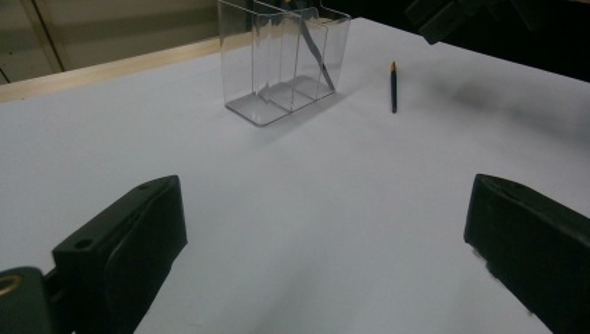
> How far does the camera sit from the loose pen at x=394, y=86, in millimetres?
about 377 mm
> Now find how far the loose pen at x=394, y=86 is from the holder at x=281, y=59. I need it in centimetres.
about 17.9 cm
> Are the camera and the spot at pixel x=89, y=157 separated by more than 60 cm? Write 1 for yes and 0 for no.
0
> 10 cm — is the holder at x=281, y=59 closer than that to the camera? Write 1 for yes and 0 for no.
0
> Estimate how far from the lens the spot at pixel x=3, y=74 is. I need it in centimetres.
about 107.5 cm
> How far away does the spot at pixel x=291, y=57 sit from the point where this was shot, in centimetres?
about 26.9 cm
